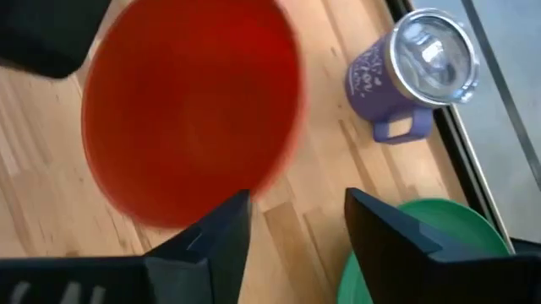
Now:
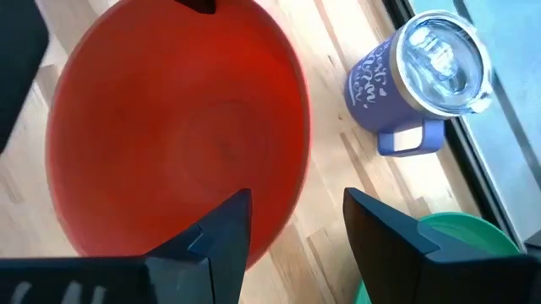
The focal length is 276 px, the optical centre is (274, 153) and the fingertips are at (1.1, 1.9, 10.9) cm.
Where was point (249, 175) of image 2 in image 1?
[253, 150]
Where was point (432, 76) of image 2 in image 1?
[423, 68]
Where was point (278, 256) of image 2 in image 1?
[275, 227]
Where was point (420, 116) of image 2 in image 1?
[410, 104]
